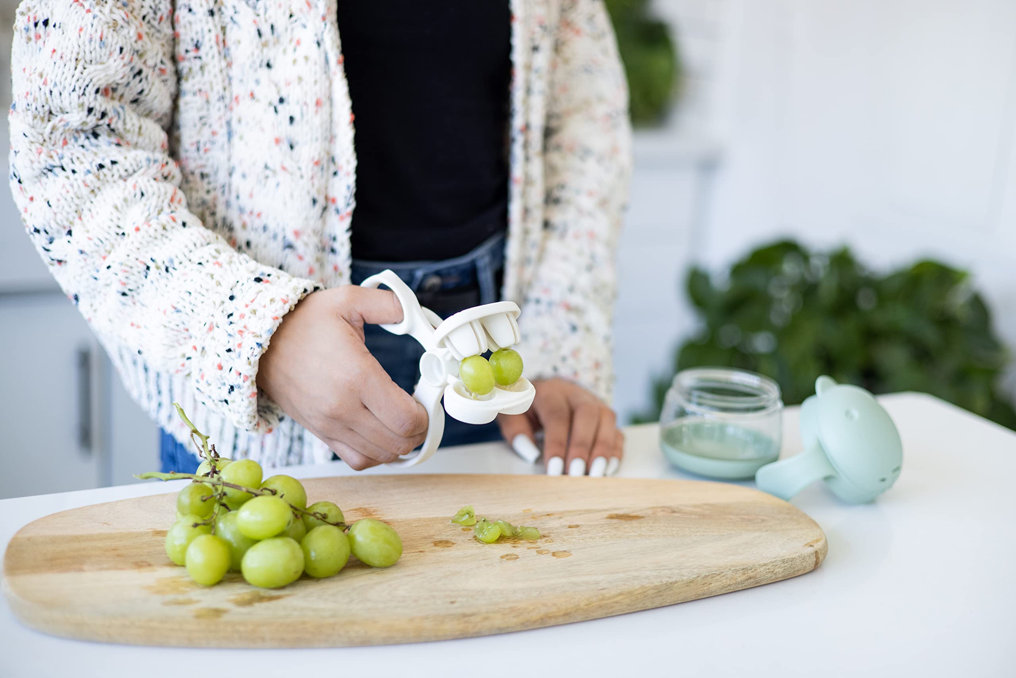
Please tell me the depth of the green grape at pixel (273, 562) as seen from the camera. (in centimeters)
46.9 centimeters from the camera.
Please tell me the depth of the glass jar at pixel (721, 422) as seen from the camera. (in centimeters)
63.8 centimeters from the camera.
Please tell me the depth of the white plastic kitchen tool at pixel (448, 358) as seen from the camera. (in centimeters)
51.6 centimeters from the camera.
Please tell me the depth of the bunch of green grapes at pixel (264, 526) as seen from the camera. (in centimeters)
47.3 centimeters from the camera.
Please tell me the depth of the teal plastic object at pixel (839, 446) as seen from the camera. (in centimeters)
58.7 centimeters from the camera.
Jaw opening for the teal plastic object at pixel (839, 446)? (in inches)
2.5 inches
